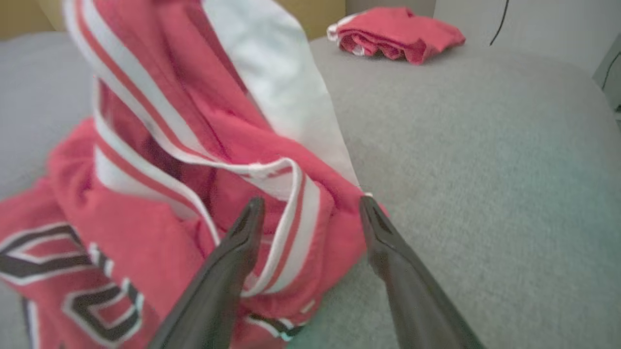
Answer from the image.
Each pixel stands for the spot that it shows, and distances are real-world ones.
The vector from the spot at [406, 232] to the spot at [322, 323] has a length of 0.072 m.
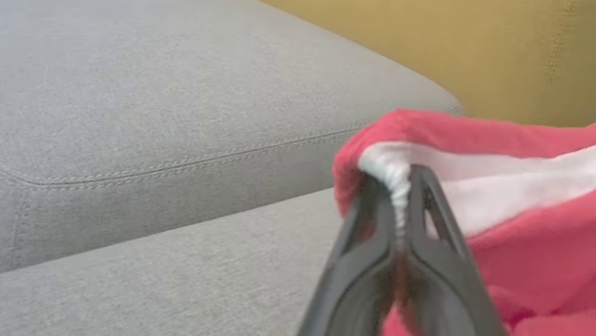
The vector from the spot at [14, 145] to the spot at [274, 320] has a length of 0.319 m.
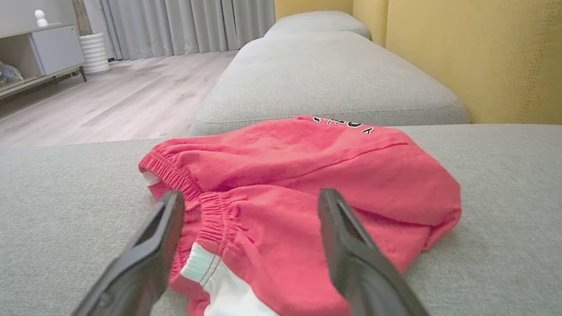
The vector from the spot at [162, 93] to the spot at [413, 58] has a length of 1.697 m.
